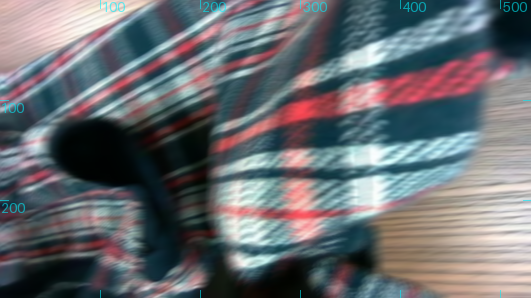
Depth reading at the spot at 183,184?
Roughly 17.6 centimetres
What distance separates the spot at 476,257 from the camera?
Roughly 16.1 centimetres
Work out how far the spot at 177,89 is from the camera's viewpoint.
Roughly 16.5 centimetres
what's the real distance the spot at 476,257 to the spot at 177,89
Roughly 20.8 centimetres
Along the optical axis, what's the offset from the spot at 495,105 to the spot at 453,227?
Roughly 2.3 centimetres
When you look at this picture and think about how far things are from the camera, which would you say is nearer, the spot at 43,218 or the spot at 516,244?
The spot at 516,244
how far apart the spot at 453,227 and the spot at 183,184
Roughly 16.8 centimetres
